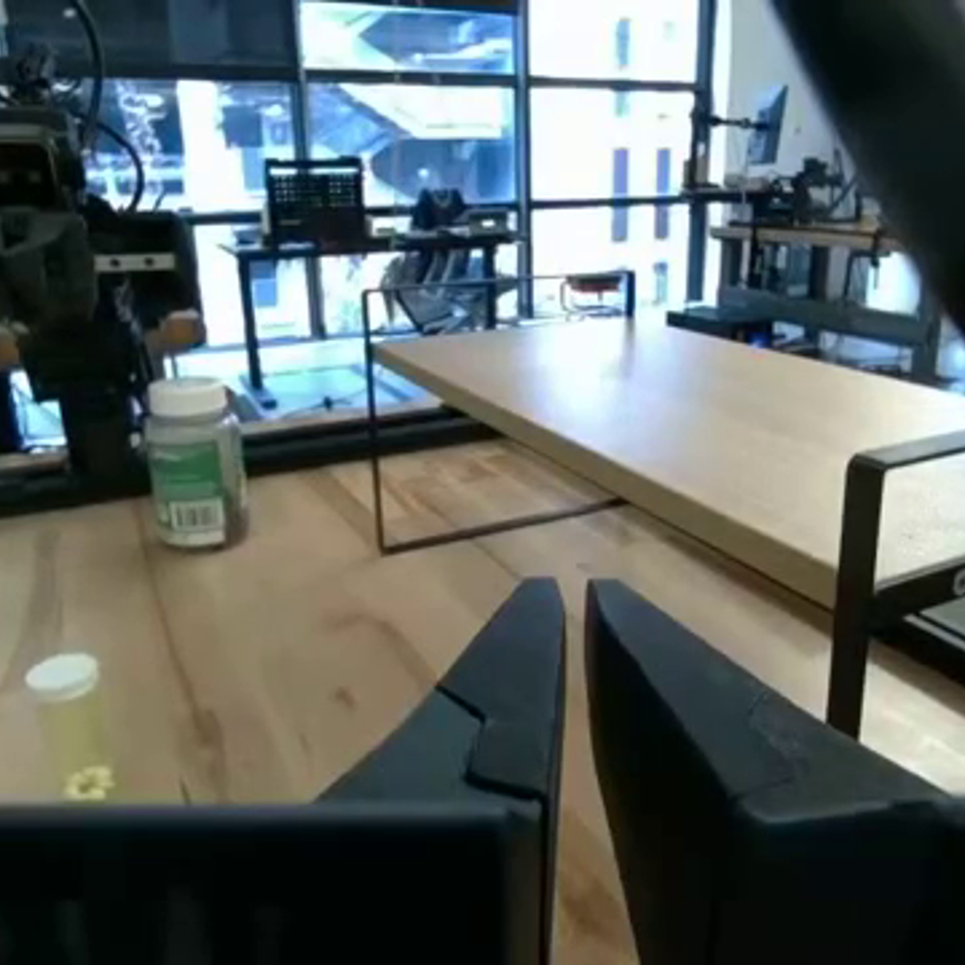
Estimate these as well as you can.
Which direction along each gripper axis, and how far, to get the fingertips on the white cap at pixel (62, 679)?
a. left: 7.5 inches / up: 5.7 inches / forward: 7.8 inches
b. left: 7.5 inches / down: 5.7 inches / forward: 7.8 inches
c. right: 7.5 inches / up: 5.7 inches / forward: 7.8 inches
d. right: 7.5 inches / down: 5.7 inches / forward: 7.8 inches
b
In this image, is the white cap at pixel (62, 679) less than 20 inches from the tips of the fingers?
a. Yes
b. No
a
